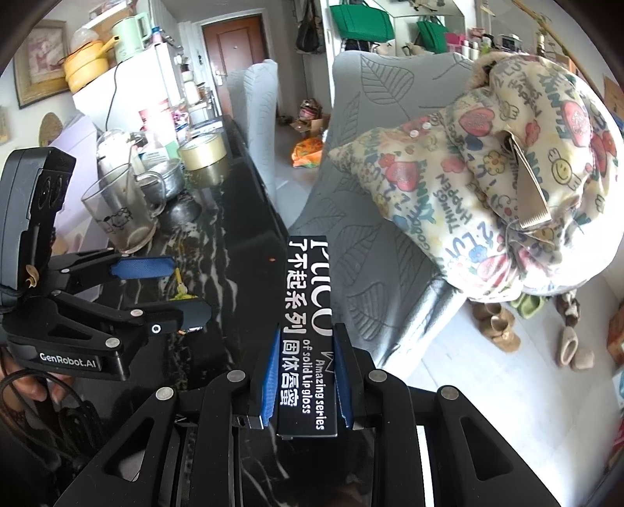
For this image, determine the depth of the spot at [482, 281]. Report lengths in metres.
Approximately 0.175 metres

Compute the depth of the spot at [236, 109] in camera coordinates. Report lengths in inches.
Approximately 28.4 inches

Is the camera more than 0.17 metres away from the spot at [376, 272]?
Yes

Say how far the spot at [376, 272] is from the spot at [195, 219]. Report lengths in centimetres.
Approximately 27.0 centimetres

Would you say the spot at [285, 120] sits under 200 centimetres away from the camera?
No

